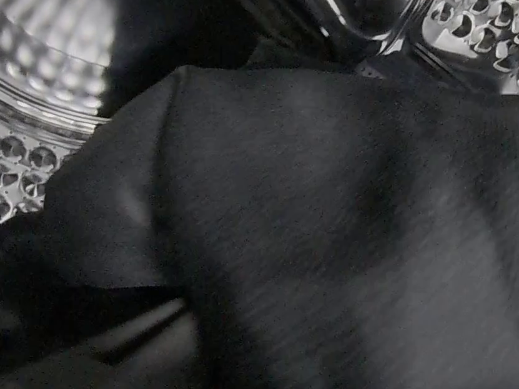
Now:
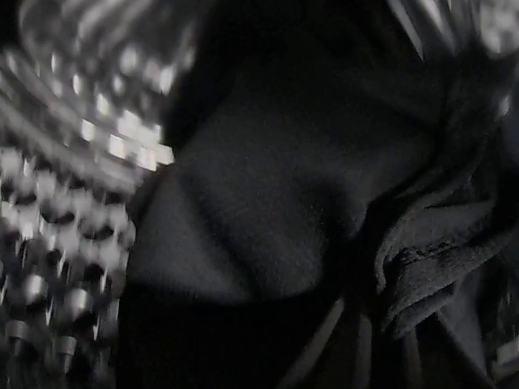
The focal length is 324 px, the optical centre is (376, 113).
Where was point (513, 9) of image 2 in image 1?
out of view
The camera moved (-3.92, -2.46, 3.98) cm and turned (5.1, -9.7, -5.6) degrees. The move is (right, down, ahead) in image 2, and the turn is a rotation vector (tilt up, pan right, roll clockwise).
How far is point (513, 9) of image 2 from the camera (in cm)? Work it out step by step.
In image 1: out of view, so can't triangulate
Estimated depth ≈ 24.2 cm
